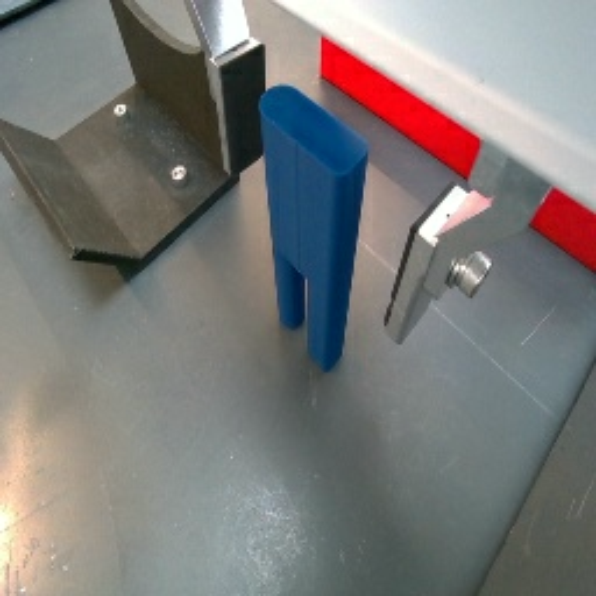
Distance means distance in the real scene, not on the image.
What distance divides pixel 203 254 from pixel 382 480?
13.9 cm

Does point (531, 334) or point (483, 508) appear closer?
point (483, 508)

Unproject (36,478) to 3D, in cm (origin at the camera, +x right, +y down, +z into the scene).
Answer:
(-12.1, 6.3, 17.1)

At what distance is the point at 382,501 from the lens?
161 mm

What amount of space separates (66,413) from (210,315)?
8.1cm

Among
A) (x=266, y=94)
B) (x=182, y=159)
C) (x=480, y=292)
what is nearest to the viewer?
(x=266, y=94)

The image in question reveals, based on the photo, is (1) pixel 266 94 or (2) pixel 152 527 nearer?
(1) pixel 266 94

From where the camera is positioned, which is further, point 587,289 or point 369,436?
point 587,289

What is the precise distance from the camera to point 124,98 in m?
0.280

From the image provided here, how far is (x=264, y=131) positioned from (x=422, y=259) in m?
0.060

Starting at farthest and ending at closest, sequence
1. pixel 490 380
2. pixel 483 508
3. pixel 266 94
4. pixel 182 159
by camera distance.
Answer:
1. pixel 182 159
2. pixel 490 380
3. pixel 483 508
4. pixel 266 94

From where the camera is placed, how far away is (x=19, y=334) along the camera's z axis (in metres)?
0.205

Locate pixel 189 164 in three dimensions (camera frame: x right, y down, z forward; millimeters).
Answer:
(-69, -69, 247)

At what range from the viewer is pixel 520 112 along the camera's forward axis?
0.062 metres

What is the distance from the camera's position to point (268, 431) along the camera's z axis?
17.6cm

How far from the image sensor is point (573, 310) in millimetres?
197

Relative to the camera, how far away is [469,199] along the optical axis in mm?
100

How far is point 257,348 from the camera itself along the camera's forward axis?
195mm

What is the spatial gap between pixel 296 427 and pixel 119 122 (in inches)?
8.46

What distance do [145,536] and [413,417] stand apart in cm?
12.9

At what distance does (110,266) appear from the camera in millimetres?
222

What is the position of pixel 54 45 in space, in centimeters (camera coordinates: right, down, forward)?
(-21.7, -17.5, 33.1)

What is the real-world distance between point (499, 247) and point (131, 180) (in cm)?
23.5
